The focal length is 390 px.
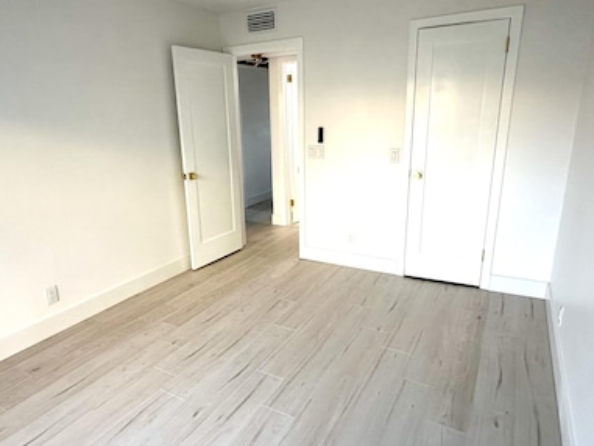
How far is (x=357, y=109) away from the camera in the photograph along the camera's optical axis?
3.54 m

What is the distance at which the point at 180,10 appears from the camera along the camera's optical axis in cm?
347

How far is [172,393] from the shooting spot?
2115 millimetres

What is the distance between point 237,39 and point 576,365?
3.72 metres

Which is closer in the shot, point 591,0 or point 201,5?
point 591,0

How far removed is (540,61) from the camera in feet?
9.38

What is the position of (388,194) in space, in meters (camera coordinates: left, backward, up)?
(-0.81, -3.58, 0.26)

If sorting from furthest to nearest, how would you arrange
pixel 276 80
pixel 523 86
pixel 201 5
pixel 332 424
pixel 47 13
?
pixel 276 80
pixel 201 5
pixel 523 86
pixel 47 13
pixel 332 424

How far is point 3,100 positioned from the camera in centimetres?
230

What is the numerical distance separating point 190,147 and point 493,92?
2.53m

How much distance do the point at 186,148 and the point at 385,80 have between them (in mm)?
1849

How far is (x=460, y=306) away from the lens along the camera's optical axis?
3097 millimetres

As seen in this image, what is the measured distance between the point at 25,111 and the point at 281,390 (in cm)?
233

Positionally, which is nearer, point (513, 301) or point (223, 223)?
point (513, 301)

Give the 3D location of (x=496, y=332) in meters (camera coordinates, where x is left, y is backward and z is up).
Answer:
(-1.33, -2.72, -0.74)

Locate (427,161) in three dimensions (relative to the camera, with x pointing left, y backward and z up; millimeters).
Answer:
(-1076, -3342, 512)

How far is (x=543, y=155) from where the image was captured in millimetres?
2983

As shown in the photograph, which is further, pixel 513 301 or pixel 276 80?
pixel 276 80

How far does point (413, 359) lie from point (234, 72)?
315 cm

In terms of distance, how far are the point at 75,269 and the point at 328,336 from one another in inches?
75.1

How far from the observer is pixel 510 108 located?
300 cm

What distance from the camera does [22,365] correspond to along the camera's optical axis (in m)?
2.36

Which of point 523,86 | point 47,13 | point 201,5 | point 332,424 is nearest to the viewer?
point 332,424
